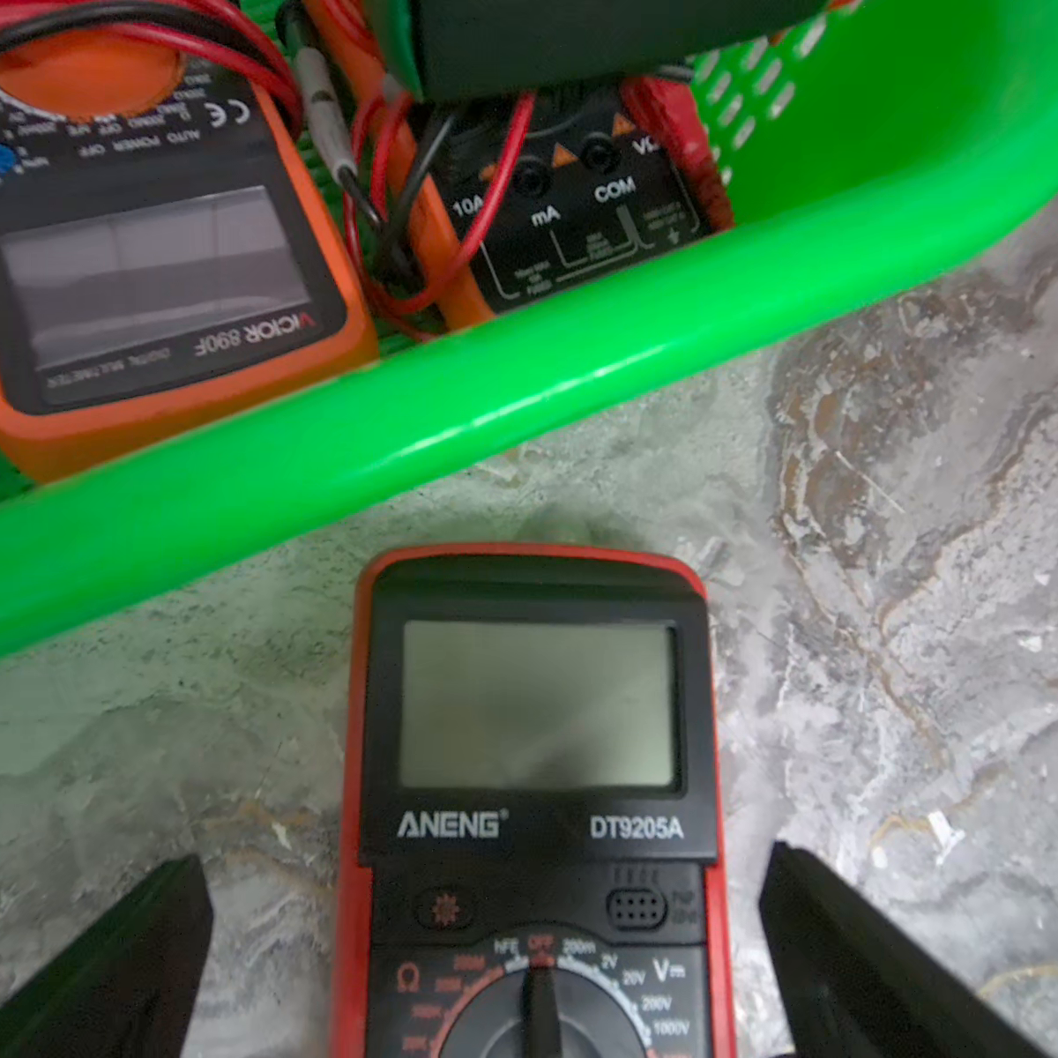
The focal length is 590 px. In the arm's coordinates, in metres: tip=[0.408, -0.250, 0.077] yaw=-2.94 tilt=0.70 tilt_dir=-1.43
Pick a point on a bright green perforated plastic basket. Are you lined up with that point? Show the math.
Bright green perforated plastic basket: at (902, 130)
Spot straight below the gripper: (478, 833)
Gap right in the image ≈ 0.081 m
Gap up in the image ≈ 0.126 m
Image right, in the arm's axes = (cos(yaw), sin(yaw)) = (cos(-2.94), sin(-2.94)) = (-0.980, -0.200)
Image up, in the arm's axes = (-sin(yaw), cos(yaw)) = (0.200, -0.980)
Move = gap right · image right + gap up · image up = 0.081 · (-0.980, -0.200) + 0.126 · (0.200, -0.980) = (-0.054, -0.140) m
Goal = tip + move = (0.408, -0.250) + (-0.054, -0.140) = (0.354, -0.390) m
Distance to move = √((-0.054)² + (-0.140)²) = 0.150 m
Lined up (within 0.02 m)? 0.150 ≥ 0.02, so no
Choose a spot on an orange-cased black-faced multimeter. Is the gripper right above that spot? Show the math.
Orange-cased black-faced multimeter: at (532, 920)
Spot straight below the gripper: (478, 833)
Gap right in the image ≈ 0.011 m
Gap up in the image ≈ -0.016 m
Image right, in the arm's axes = (cos(yaw), sin(yaw)) = (cos(-2.94), sin(-2.94)) = (-0.980, -0.200)
Image up, in the arm's axes = (-sin(yaw), cos(yaw)) = (0.200, -0.980)
Move = gap right · image right + gap up · image up = 0.011 · (-0.980, -0.200) + (-0.016) · (0.200, -0.980) = (-0.014, 0.013) m
Goal = tip + move = (0.408, -0.250) + (-0.014, 0.013) = (0.394, -0.237) m
Distance to move = √((-0.014)² + 0.013²) = 0.019 m
Lined up (within 0.02 m)? 0.019 < 0.02, so yes
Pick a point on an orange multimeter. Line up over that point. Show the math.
Orange multimeter: at (150, 280)
Spot straight below the gripper: (478, 833)
Gap right in the image ≈ -0.069 m
Gap up in the image ≈ 0.104 m
Image right, in the arm's axes = (cos(yaw), sin(yaw)) = (cos(-2.94), sin(-2.94)) = (-0.980, -0.200)
Image up, in the arm's axes = (-sin(yaw), cos(yaw)) = (0.200, -0.980)
Move = gap right · image right + gap up · image up = -0.069 · (-0.980, -0.200) + 0.104 · (0.200, -0.980) = (0.088, -0.088) m
Goal = tip + move = (0.408, -0.250) + (0.088, -0.088) = (0.496, -0.338) m
Distance to move = √(0.088² + (-0.088)²) = 0.124 m
Lined up to begin with (within 0.02 m)? 0.124 ≥ 0.02, so no
